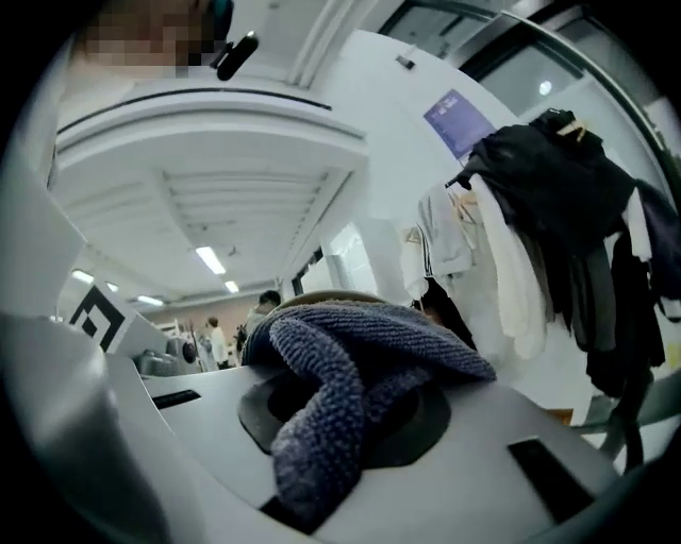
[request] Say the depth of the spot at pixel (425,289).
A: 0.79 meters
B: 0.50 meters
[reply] A
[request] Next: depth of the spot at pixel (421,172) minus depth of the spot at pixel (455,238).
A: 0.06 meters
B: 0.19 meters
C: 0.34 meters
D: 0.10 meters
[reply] C
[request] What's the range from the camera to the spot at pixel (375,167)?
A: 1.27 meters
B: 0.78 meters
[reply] A
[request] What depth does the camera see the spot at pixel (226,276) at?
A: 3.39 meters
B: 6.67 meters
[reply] A
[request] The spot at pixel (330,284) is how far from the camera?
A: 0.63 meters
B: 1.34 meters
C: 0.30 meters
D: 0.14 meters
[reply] B
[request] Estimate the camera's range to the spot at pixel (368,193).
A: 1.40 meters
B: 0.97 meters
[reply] A
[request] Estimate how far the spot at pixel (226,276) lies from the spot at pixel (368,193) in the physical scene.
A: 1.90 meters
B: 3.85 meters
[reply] B
